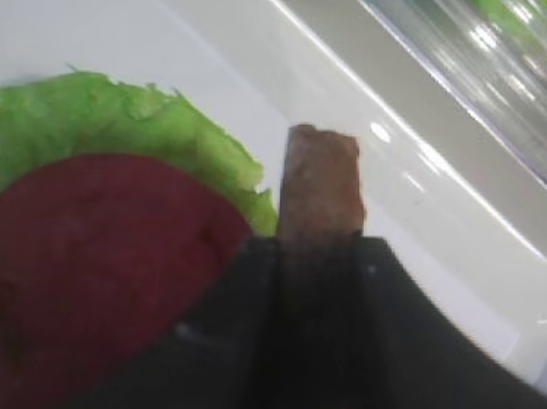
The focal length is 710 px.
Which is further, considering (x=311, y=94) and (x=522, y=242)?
(x=522, y=242)

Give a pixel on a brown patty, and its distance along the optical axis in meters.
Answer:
[321, 182], 0.130 meters

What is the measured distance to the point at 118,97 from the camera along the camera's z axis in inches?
8.22

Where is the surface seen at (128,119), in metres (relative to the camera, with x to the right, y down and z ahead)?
(-0.042, -0.025, 0.209)

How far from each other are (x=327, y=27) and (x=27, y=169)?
0.380ft

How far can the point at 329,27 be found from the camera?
9.99 inches

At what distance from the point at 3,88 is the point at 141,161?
42 mm

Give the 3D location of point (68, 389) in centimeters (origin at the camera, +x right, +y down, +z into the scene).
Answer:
(-5.2, 4.7, 19.3)

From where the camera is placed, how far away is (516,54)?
229mm

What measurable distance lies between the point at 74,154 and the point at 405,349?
0.468 feet

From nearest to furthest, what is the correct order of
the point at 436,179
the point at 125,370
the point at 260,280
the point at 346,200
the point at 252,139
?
the point at 125,370 → the point at 260,280 → the point at 346,200 → the point at 252,139 → the point at 436,179

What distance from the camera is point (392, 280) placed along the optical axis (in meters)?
0.100

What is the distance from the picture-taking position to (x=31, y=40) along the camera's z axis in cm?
22.1

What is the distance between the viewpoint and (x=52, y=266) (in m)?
0.194

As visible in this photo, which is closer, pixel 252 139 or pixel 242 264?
pixel 242 264

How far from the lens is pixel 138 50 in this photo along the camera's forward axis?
234 mm

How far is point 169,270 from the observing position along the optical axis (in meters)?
0.205

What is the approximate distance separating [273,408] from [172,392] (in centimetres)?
4.3
